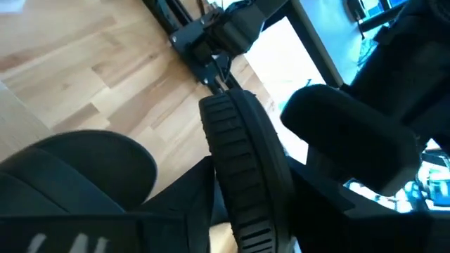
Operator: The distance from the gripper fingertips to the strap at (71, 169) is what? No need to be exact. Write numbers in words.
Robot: Thirteen centimetres.
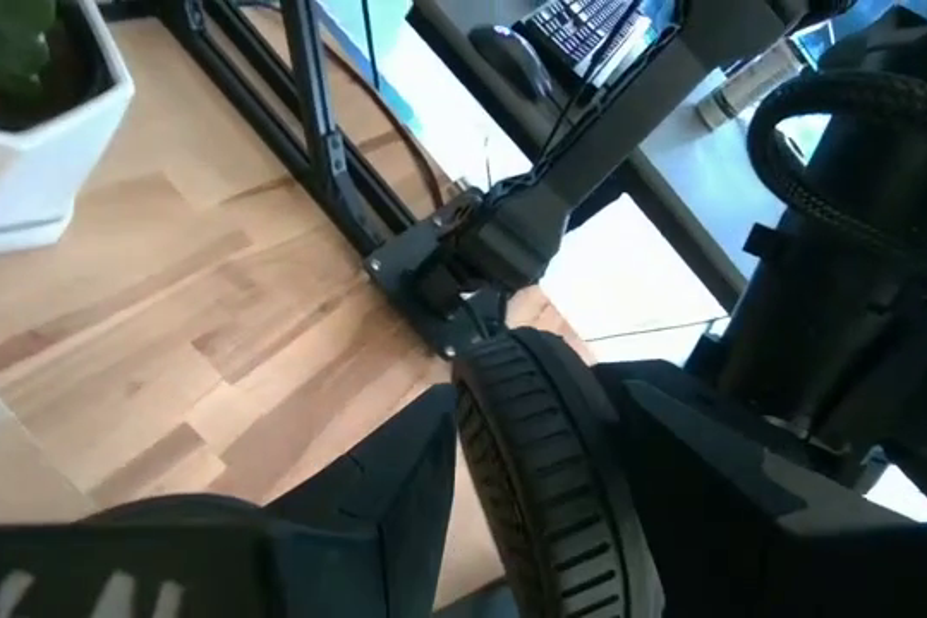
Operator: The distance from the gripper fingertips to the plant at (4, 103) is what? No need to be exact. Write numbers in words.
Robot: Thirty-two centimetres.
